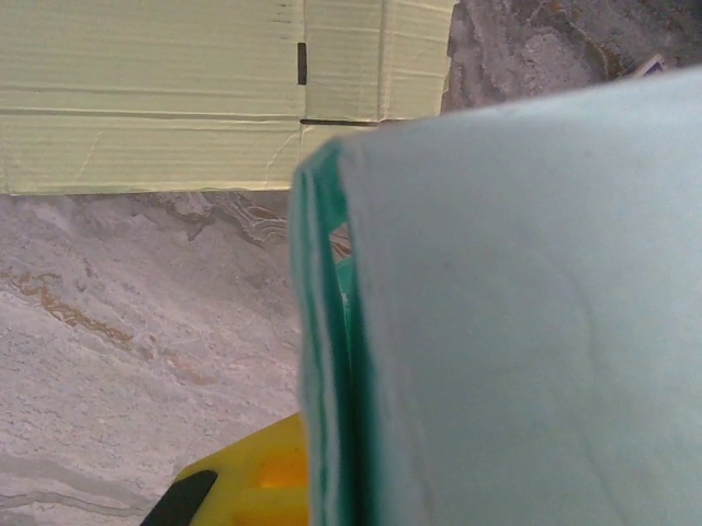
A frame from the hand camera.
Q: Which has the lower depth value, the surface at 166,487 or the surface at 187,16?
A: the surface at 187,16
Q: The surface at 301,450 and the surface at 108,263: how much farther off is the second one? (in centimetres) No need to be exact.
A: 16 cm
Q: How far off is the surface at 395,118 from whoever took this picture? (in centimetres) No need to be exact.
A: 24 cm
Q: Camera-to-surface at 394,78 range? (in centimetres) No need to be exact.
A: 23 cm
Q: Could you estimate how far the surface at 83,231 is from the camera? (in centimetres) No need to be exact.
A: 22 cm
